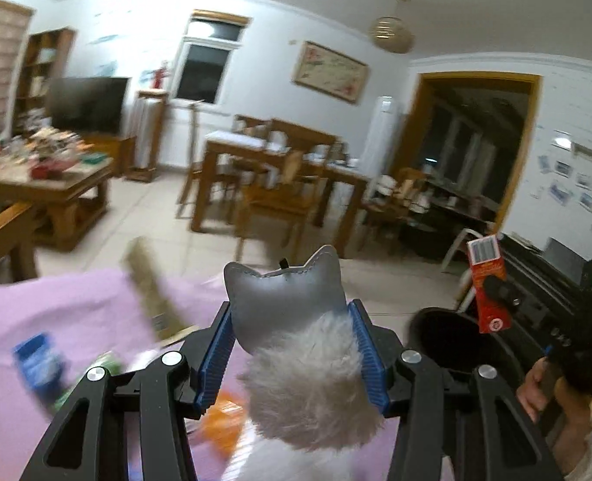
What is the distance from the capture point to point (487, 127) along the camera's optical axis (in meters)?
3.819

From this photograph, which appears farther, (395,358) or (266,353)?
(266,353)

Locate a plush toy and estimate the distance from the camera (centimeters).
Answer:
(299, 342), 10.5 centimeters

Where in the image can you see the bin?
(451, 338)

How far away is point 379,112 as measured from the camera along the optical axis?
132.04 inches

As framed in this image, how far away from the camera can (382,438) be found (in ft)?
0.681

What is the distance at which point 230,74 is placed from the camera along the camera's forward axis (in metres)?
2.989

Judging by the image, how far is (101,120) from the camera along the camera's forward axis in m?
2.405

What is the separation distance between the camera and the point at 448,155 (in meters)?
4.249

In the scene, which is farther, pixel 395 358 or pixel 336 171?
pixel 336 171

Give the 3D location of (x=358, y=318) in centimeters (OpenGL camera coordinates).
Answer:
(2.6, -3.2, -10.7)

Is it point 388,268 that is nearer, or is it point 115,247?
point 115,247

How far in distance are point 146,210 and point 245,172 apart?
3.695 ft

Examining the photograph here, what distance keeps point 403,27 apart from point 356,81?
5.528 feet

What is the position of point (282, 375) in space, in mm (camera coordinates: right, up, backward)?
(-5, -53, -97)

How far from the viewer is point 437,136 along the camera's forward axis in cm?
402.7

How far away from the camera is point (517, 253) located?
1.431m

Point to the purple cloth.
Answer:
[38, 320]

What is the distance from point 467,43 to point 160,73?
365.3cm

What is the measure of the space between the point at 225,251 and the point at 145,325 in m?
1.739
